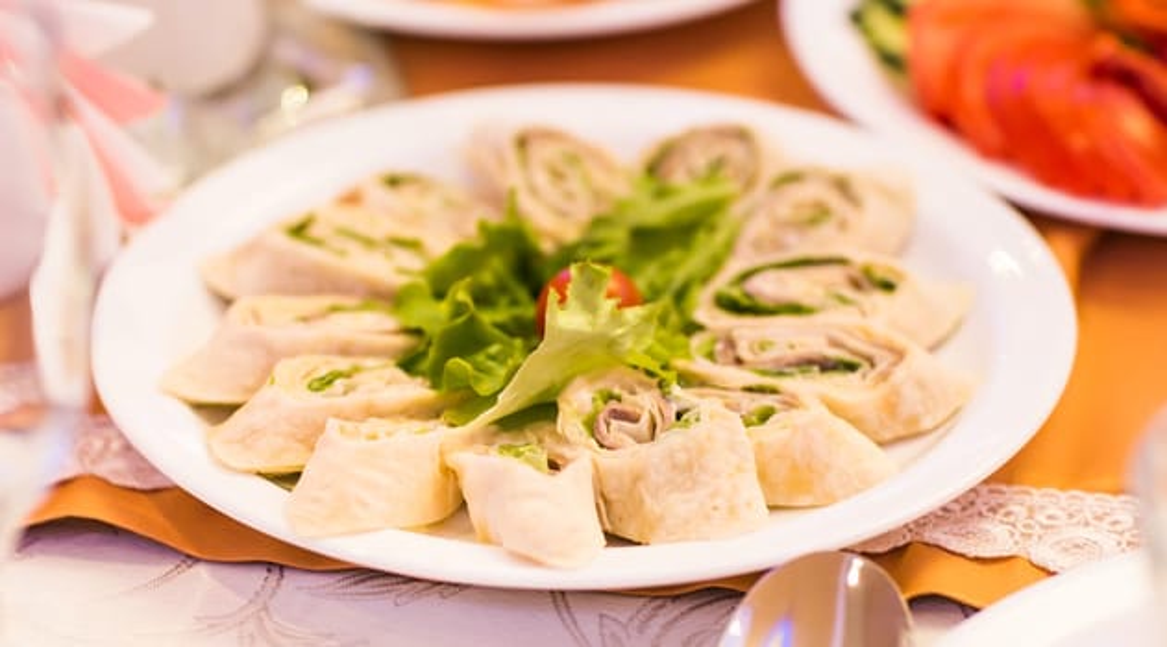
Distance (the cherry tomato garnish at (x=561, y=292), the frilly lettuce garnish at (x=589, y=342)): 0.04 meters
the cherry tomato garnish at (x=561, y=292) vs the pinwheel appetizer slice at (x=833, y=374) bigger: the pinwheel appetizer slice
farther of the red tomato slice at (x=1038, y=109) and the pinwheel appetizer slice at (x=833, y=374): the red tomato slice
camera range to the cherry tomato garnish at (x=561, y=292): 0.62 meters
